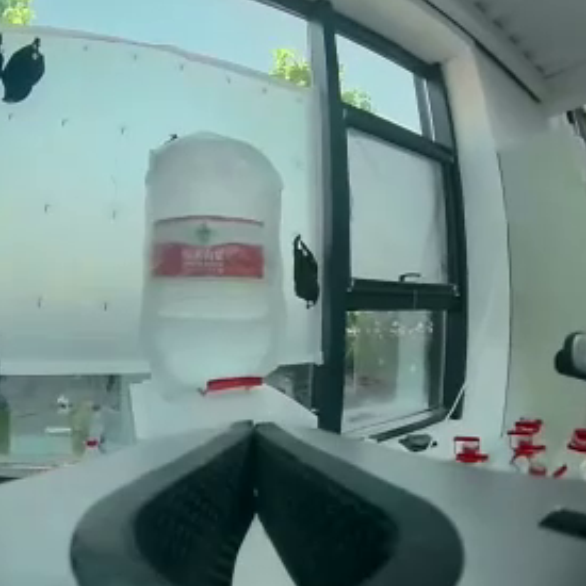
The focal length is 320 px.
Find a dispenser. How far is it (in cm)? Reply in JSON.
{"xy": [207, 286], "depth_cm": 52.0}
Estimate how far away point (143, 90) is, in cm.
116.0
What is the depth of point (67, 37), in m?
1.059
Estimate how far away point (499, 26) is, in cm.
165.8
